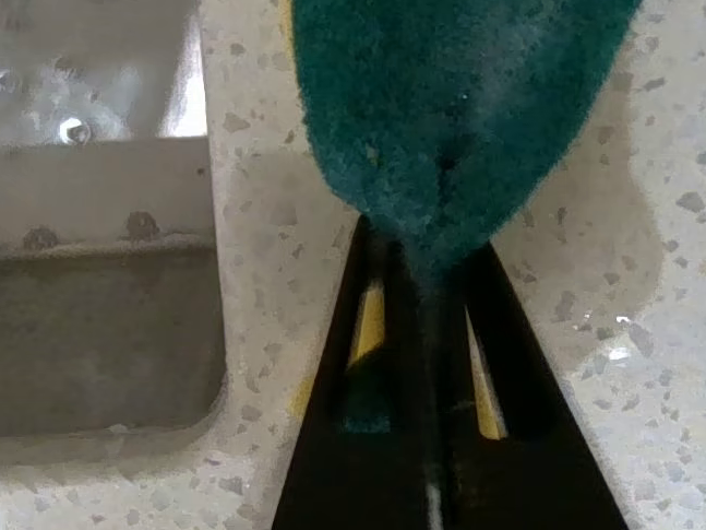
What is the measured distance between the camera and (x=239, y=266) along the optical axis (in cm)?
13.0

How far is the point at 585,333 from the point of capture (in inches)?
5.54

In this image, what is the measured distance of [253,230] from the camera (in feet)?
0.42

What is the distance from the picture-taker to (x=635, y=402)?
14.4cm

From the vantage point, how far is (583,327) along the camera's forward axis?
140 mm

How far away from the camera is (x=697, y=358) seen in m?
0.14

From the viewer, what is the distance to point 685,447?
14.6cm
